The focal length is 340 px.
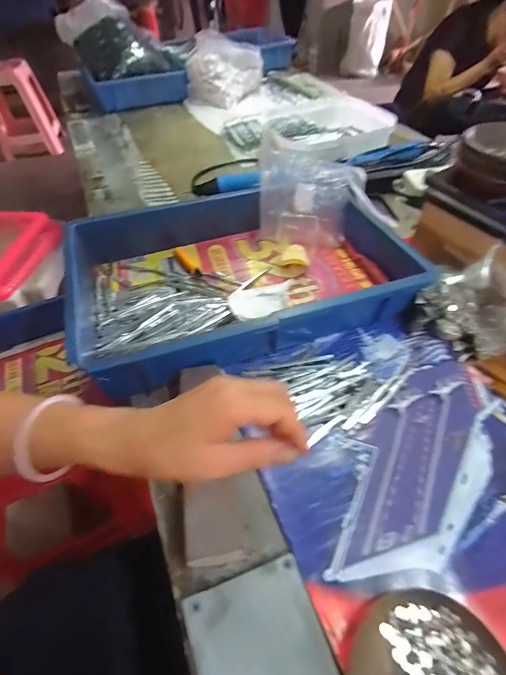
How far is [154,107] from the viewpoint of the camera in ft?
3.60

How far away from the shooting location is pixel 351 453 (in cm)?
35.3

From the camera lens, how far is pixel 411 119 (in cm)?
149.4

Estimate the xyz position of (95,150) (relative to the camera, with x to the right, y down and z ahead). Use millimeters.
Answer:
(-403, -476, 881)

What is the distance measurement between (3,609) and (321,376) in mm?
445

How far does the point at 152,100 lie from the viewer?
1.10 metres

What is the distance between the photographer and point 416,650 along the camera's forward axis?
9.81 inches

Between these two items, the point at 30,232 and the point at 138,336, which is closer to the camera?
the point at 138,336

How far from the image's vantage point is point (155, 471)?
0.740 ft

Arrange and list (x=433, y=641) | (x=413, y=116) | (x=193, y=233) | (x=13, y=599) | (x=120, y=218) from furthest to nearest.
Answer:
(x=413, y=116) → (x=193, y=233) → (x=120, y=218) → (x=13, y=599) → (x=433, y=641)

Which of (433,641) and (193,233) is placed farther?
(193,233)

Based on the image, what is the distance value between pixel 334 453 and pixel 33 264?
1022 millimetres

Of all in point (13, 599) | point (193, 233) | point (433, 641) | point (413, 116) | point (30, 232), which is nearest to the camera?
point (433, 641)

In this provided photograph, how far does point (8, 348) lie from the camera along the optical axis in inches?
25.94

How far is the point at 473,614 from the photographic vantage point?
26.7cm

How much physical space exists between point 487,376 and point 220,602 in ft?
1.22

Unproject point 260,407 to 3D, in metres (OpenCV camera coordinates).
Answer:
(0.005, 0.047, 0.233)

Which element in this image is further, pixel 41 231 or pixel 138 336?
pixel 41 231

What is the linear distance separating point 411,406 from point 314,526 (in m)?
0.17

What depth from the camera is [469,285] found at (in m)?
0.43

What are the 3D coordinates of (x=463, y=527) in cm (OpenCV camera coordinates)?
(18.8, 17.0, 30.8)

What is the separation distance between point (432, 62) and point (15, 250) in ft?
6.25

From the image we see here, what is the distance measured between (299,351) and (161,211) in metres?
0.31
